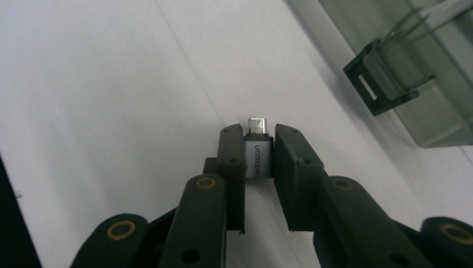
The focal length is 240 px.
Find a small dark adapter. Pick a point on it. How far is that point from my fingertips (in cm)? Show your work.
Where the fingertips would meet: pixel (255, 147), depth ≈ 11.2 cm
Small dark adapter: pixel (258, 141), depth ≈ 9.3 cm
Forward = object depth - fingertip depth = 9.3 - 11.2 = -1.9 cm
Right of the fingertips ≈ 0.0 cm
Down from the fingertips ≈ -0.4 cm
Distance = sqrt(forward^2 + right^2 + down^2) = sqrt((-1.9)^2 + 0.0^2 + (-0.4)^2) = 1.9 cm
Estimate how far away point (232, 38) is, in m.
0.127
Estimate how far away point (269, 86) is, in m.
0.123
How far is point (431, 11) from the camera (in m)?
0.076
